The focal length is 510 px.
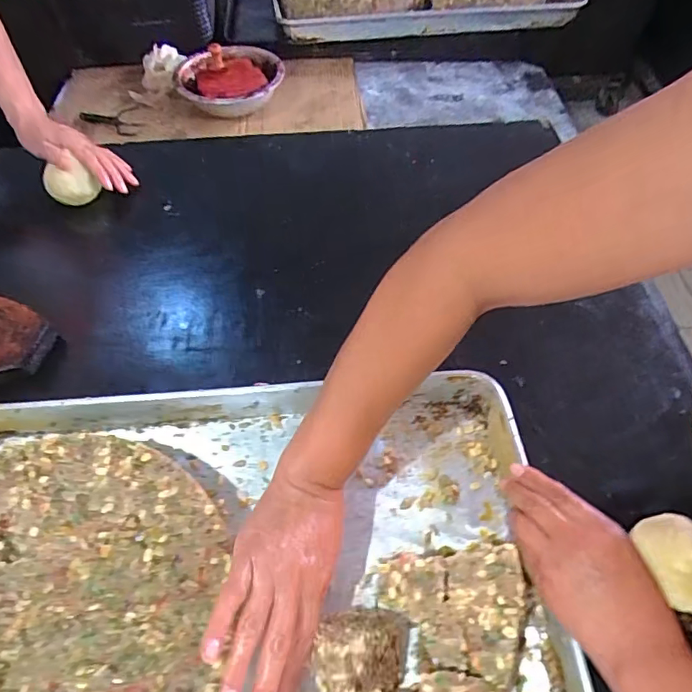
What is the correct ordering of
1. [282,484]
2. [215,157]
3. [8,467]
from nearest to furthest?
[282,484] → [8,467] → [215,157]

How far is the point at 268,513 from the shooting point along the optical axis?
0.396 m

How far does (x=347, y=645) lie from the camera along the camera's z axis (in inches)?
14.72

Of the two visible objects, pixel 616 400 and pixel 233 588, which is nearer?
pixel 233 588

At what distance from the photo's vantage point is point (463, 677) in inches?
14.27

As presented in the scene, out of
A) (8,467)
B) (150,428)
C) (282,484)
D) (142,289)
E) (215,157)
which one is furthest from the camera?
(215,157)

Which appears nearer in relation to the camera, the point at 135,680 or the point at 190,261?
the point at 135,680

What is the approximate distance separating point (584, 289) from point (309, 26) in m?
0.893

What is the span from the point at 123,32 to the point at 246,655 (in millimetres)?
1083

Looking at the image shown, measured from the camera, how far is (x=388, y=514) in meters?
0.485

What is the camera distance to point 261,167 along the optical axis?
760 mm

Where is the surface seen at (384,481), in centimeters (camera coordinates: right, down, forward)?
(3.7, 13.2, 50.1)

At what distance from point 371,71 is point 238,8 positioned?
0.410 meters

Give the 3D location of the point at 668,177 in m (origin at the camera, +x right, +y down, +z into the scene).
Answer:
(0.145, -0.076, 0.232)

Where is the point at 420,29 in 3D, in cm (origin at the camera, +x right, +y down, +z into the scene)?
(14.6, -62.3, 101.0)

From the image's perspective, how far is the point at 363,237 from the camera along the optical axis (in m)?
0.687

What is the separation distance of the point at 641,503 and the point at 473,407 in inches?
7.12

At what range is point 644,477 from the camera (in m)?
0.513

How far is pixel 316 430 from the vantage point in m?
0.388

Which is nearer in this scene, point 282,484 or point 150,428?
point 282,484

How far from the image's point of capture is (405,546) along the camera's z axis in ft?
1.544

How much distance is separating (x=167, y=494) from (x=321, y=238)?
0.381 meters

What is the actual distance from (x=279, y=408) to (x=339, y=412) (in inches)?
6.61
